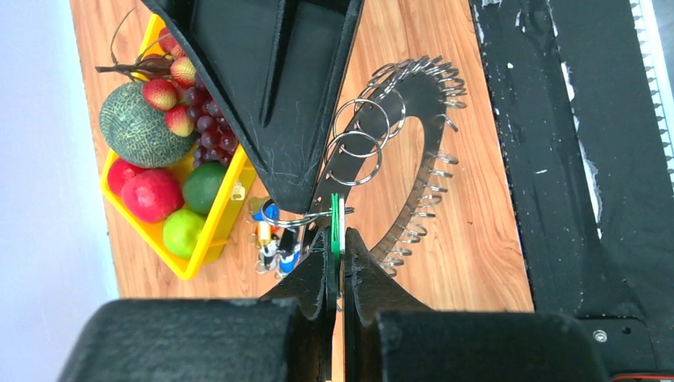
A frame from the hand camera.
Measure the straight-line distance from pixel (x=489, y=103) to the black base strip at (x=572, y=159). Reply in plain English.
The straight-line distance between pixel (x=489, y=103) and the black base strip at (x=572, y=159) is 9.2 centimeters.

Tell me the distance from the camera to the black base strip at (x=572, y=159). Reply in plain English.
The depth of the black base strip at (x=572, y=159) is 30.9 centimeters.

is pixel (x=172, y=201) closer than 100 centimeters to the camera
yes

